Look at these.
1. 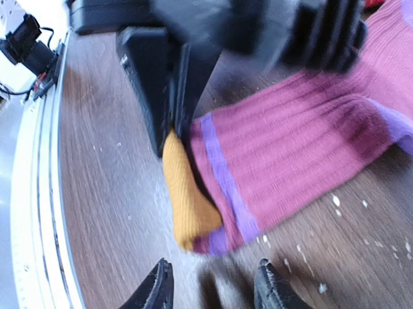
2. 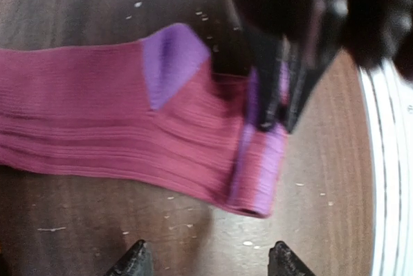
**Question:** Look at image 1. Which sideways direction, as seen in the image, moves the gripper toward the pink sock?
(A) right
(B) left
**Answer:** (A) right

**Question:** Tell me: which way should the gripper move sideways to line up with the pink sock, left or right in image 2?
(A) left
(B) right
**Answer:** (A) left

